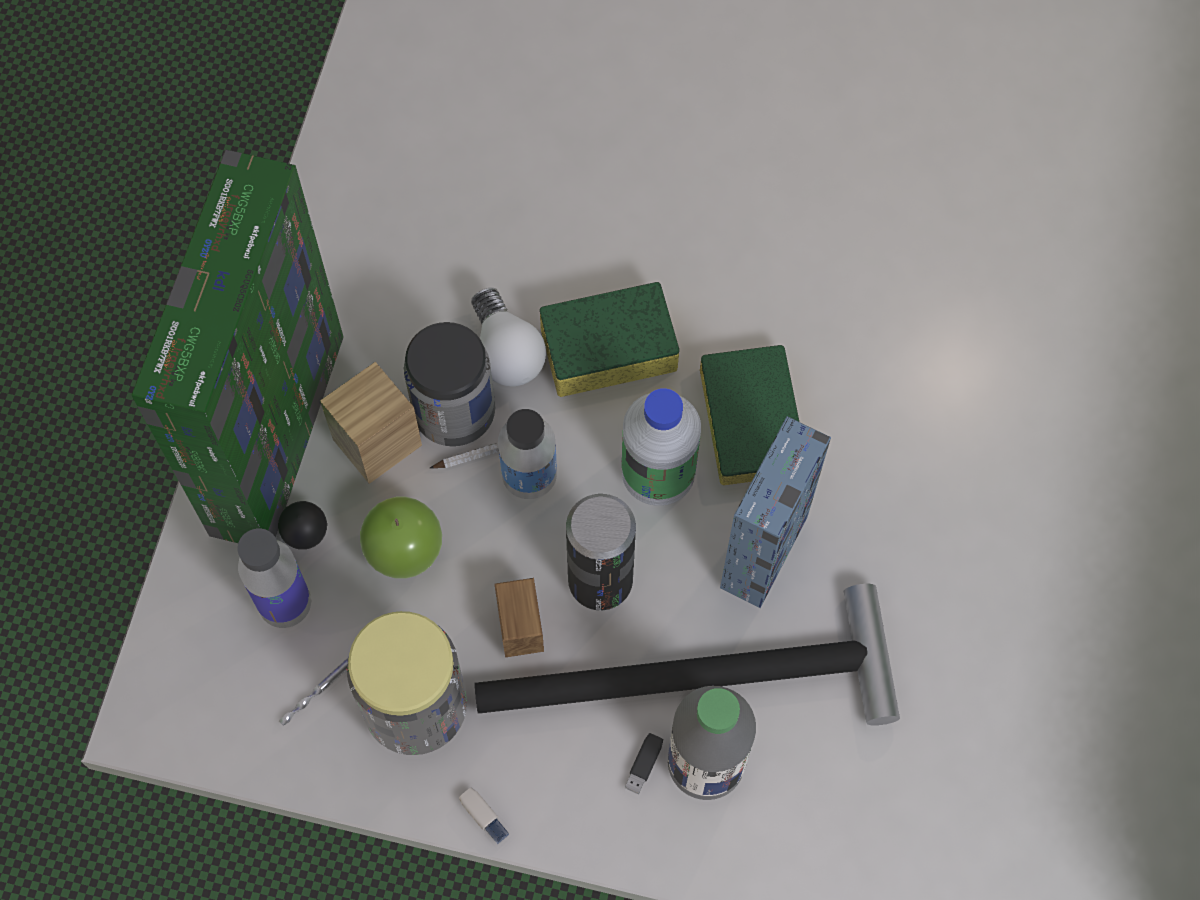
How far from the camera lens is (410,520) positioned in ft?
4.938

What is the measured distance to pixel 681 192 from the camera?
1.690 metres

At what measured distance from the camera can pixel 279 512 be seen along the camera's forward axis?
155.6cm

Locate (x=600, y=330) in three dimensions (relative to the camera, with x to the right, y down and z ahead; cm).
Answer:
(0.0, -10.1, 159.1)

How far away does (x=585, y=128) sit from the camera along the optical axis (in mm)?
1715

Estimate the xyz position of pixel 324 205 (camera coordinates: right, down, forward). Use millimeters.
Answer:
(-246, -218, 1684)

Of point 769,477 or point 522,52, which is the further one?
point 522,52

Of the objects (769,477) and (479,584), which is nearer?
(769,477)

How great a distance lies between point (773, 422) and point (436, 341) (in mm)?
290

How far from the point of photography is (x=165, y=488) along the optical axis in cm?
233.0

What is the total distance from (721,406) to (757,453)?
51 mm

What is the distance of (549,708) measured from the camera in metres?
1.508

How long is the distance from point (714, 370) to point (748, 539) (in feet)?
0.727

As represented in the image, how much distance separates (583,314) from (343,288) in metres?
0.219

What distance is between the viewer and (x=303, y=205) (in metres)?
1.415

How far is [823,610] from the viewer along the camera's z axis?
1540 millimetres

